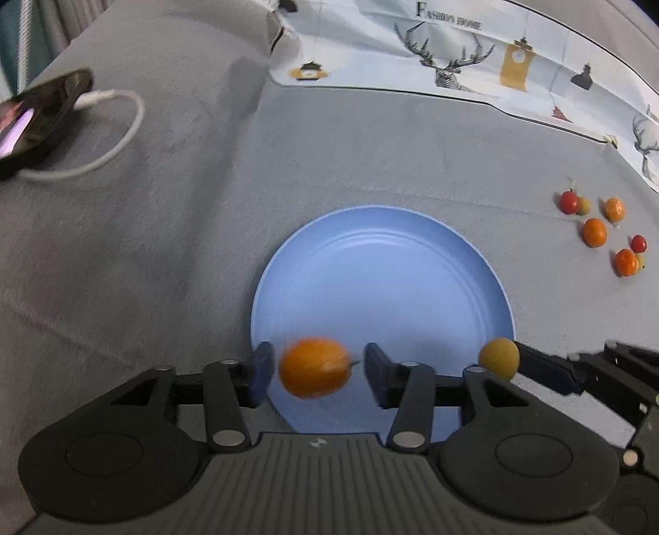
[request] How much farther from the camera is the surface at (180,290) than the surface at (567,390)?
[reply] Approximately 0.076m
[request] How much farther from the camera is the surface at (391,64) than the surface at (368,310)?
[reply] Approximately 0.195m
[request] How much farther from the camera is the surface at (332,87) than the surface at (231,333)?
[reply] Approximately 0.173m
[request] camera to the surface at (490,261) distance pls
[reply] Approximately 0.264m
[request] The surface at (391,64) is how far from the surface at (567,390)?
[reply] Approximately 0.520m
